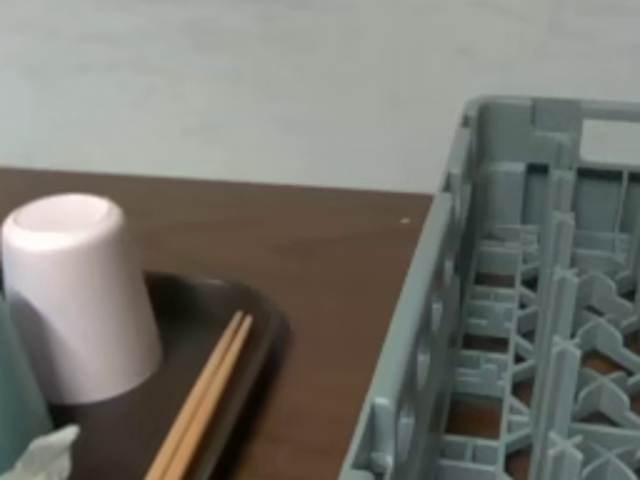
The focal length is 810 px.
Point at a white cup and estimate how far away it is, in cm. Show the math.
Position in the image: (73, 271)
Opposite edges: (50, 198), (107, 398)
Apparent span = √((107 − 50)² + (398 − 198)²) = 208 px
Physical span ≈ 9.8 cm
Depth = focal length × physical span ÷ apparent span = 810 × 9.8 ÷ 208 = 38.2 cm
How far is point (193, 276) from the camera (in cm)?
50.8
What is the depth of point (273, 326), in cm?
44.8
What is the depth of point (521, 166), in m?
0.48
